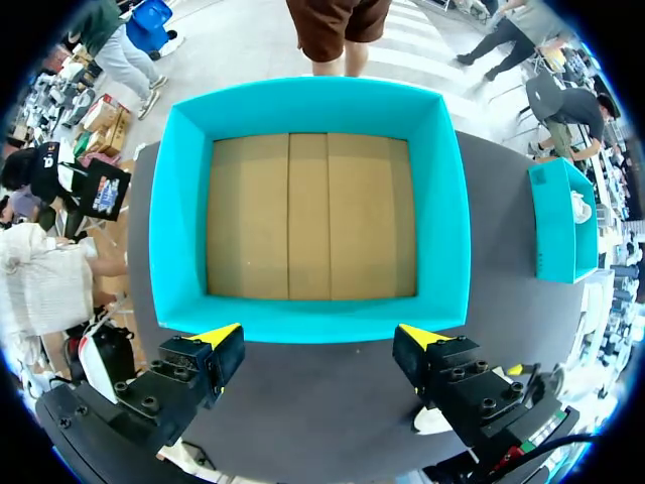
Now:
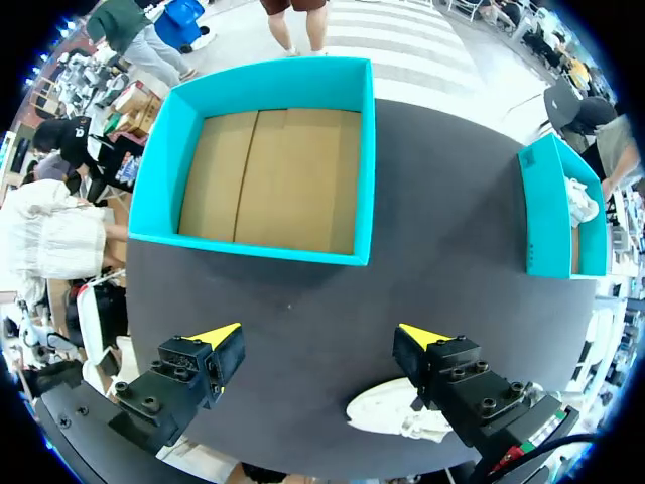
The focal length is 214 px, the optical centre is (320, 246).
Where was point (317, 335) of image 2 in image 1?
[384, 367]
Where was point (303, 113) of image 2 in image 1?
[347, 138]
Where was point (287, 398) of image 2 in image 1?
[354, 424]
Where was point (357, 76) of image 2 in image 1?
[424, 107]
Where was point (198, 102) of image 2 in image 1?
[208, 123]
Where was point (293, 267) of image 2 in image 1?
hidden
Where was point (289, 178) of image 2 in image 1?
[345, 220]
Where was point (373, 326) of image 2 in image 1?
hidden
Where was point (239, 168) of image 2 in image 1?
[279, 208]
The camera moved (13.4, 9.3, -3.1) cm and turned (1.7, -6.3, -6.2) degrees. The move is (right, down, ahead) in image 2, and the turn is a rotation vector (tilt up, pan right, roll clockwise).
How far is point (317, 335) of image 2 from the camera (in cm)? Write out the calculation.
In image 1: (384, 367)
Lens distortion: too large to triangulate
Depth ≈ 35.1 cm
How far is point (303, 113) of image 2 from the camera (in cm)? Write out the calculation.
In image 1: (347, 138)
Lens distortion: too large to triangulate
Depth ≈ 35.8 cm
